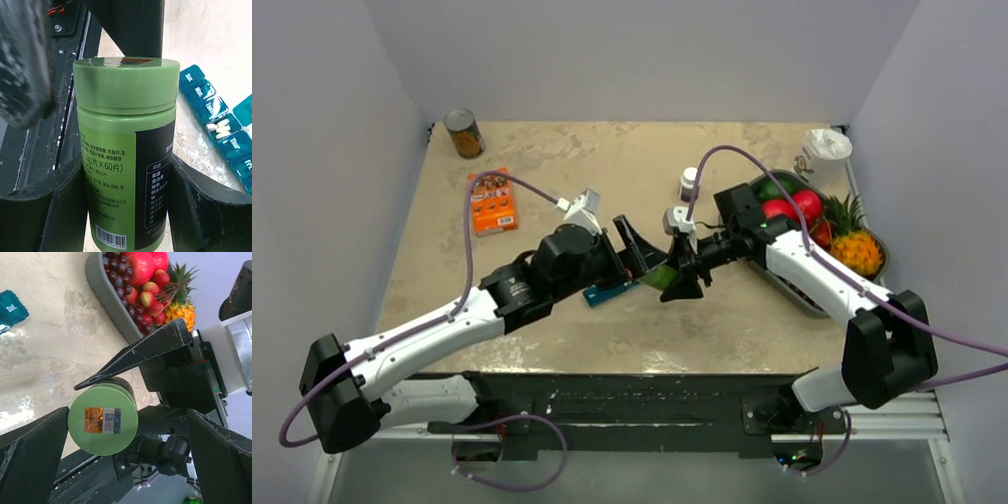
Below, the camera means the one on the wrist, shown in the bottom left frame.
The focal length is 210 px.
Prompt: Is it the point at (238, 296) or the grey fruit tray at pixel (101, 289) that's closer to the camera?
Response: That's the point at (238, 296).

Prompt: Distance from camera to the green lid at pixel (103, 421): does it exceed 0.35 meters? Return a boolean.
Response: False

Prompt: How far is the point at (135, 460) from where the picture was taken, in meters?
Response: The depth is 0.502 meters.

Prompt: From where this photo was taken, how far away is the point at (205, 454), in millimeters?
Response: That's 104 millimeters.

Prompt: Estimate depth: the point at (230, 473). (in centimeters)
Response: It's roughly 7.6 centimeters from the lens.

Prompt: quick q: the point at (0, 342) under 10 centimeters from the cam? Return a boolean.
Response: False

